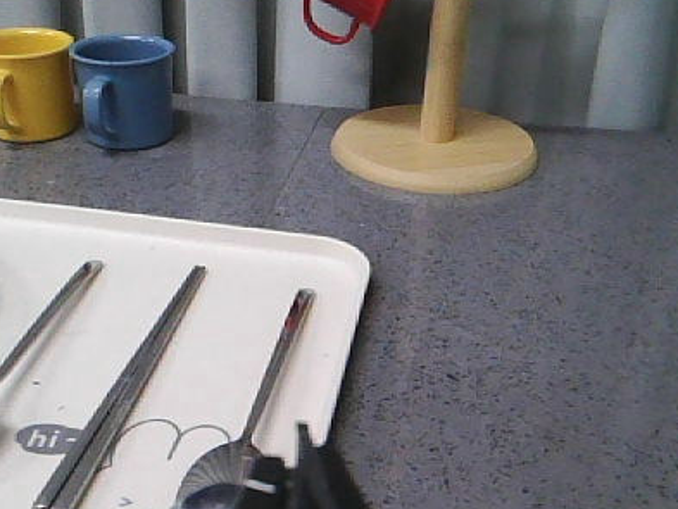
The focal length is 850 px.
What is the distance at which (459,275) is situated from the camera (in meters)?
0.483

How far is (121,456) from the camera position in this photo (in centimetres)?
33.9

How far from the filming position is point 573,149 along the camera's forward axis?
65.4 centimetres

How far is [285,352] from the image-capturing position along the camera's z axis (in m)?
0.401

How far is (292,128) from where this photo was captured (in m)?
0.671

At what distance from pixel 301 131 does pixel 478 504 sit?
395 millimetres

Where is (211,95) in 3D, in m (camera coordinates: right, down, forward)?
(-0.110, -0.137, 0.734)

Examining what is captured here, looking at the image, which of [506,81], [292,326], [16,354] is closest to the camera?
[16,354]

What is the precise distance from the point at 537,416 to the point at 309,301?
13.1cm

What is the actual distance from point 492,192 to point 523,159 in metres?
0.040

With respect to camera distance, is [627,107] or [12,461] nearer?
[12,461]

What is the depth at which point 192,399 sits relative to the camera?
373mm

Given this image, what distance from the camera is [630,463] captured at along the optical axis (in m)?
0.354

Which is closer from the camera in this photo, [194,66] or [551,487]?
[551,487]

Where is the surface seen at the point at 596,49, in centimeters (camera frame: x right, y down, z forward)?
(20.0, -16.0, 69.0)

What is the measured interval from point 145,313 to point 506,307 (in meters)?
0.188

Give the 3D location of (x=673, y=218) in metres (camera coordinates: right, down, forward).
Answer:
(0.211, -0.022, 0.557)

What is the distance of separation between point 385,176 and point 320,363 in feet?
0.702

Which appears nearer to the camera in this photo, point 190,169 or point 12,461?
point 12,461

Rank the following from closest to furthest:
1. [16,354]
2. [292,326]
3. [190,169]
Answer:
[16,354], [292,326], [190,169]

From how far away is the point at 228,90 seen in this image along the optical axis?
73.1 cm

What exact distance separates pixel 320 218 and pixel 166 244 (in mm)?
101

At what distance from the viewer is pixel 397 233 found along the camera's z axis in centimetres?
52.3
